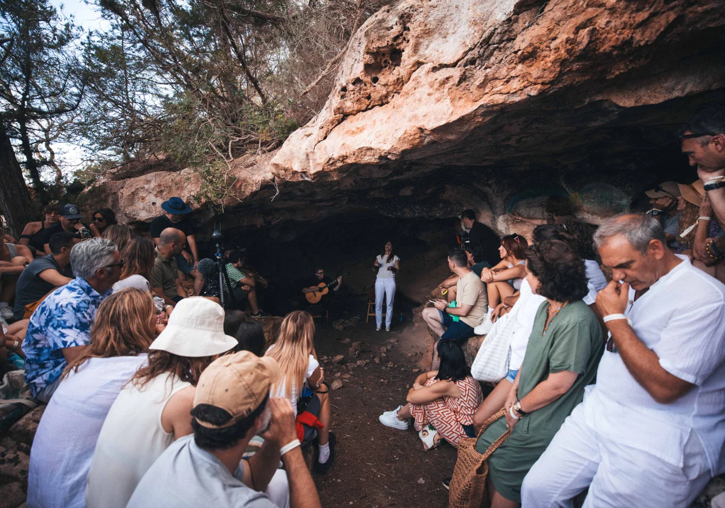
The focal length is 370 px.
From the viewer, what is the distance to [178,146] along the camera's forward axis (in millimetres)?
5715

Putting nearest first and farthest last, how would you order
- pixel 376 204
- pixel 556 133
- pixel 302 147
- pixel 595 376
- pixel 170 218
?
pixel 595 376, pixel 556 133, pixel 302 147, pixel 170 218, pixel 376 204

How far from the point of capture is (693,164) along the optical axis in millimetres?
2352

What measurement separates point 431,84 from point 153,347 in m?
3.05

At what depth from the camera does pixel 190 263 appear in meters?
5.84

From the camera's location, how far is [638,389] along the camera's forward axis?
5.64 ft

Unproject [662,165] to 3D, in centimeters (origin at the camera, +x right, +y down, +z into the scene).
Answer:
(344, -102, 423)

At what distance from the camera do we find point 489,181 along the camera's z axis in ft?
18.2

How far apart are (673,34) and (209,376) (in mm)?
3194

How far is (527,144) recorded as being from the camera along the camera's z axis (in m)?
4.09

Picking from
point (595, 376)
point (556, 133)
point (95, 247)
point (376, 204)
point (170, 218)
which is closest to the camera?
point (595, 376)

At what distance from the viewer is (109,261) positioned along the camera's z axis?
107 inches

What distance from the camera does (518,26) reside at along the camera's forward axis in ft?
9.23

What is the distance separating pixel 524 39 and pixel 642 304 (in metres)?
2.09

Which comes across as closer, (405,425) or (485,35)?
(485,35)

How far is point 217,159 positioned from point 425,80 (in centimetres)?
357

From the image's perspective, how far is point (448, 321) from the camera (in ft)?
16.1

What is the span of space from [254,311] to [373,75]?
4.61 meters

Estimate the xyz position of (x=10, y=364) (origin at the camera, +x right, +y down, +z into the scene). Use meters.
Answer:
(-3.09, 0.97, 3.23)

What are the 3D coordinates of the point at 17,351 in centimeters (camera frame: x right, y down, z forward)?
(-319, 90, 340)

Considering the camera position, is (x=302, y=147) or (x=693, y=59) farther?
(x=302, y=147)

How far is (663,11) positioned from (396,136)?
2.10 m
